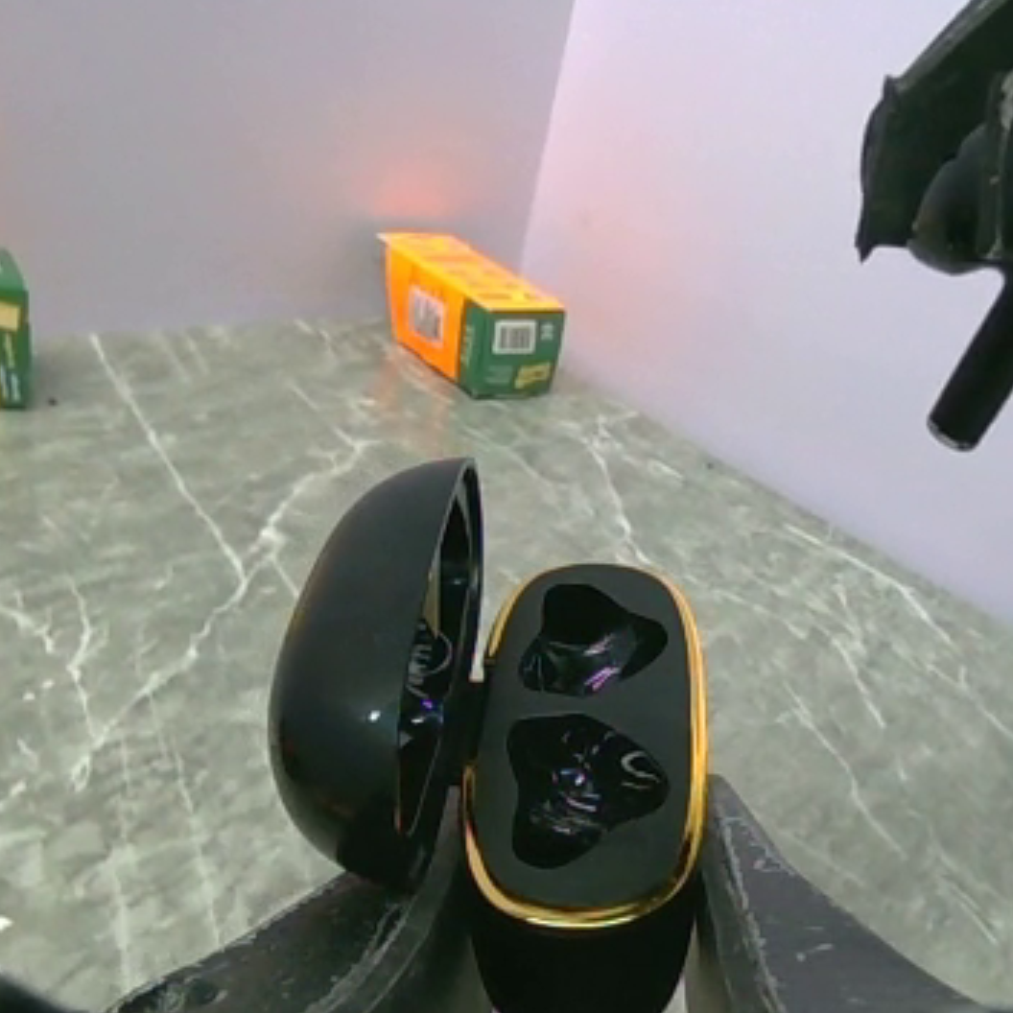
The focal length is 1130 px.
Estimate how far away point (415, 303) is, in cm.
85.7
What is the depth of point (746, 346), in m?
0.867
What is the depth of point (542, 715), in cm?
11.5
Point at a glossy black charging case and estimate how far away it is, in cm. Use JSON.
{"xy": [571, 752], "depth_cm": 11.5}
